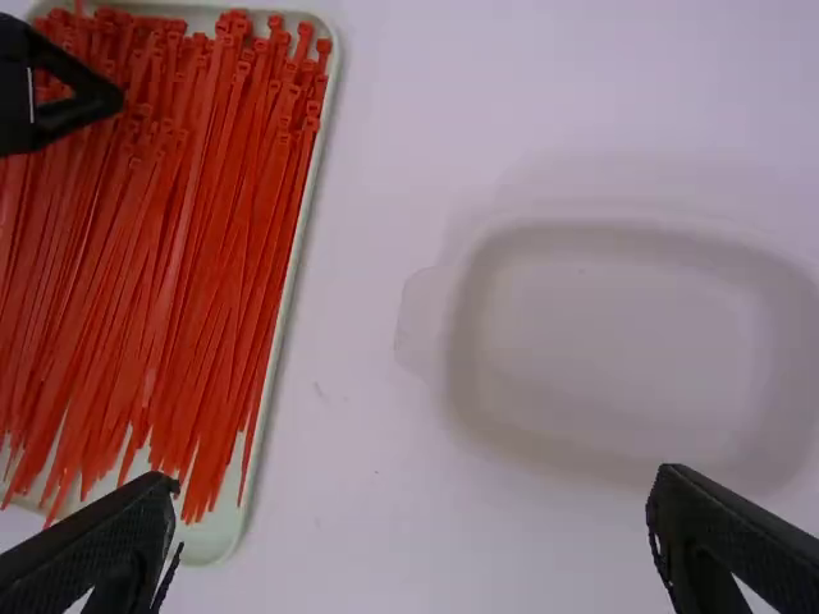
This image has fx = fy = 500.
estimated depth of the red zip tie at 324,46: 13.1 inches.
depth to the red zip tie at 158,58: 14.0 inches.
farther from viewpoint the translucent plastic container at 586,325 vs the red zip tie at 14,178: The red zip tie.
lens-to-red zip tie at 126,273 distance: 13.7 inches.
